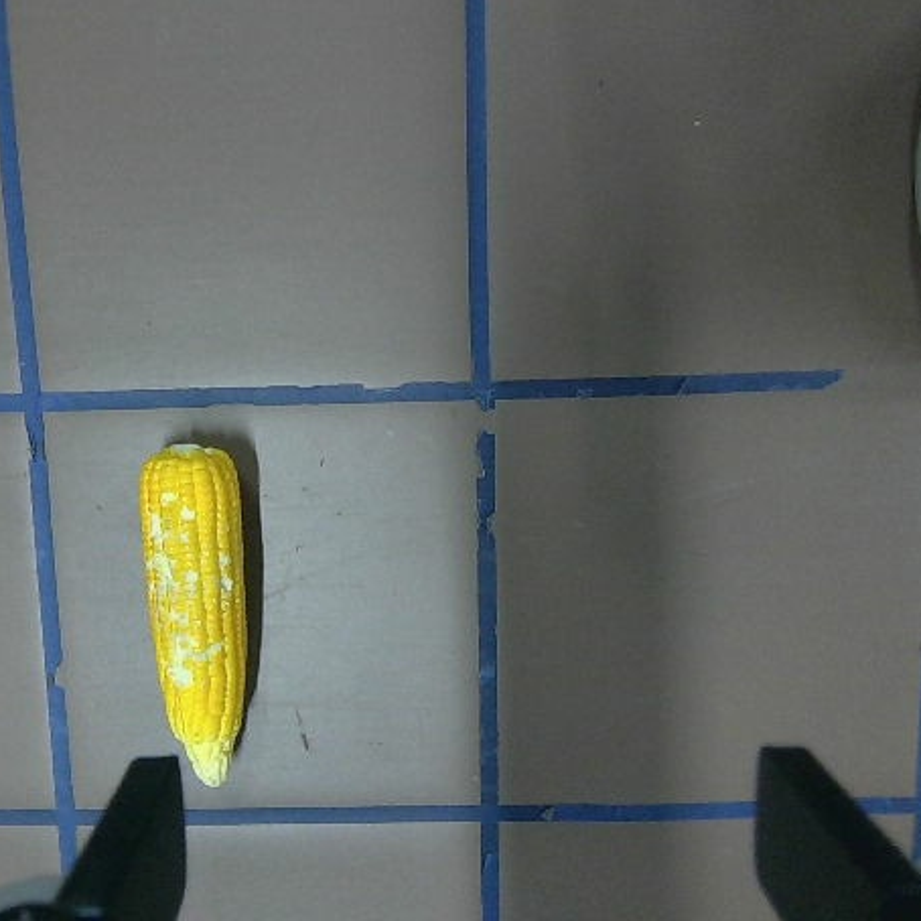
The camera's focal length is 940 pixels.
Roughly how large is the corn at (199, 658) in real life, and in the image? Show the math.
Physical size ≈ 18.3 cm
Edges: (185, 444), (208, 784)
Size in pixels = √((208 - 185)² + (784 - 444)²) = 341 px
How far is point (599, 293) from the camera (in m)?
0.477
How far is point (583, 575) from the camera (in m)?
0.500
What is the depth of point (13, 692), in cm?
51.9
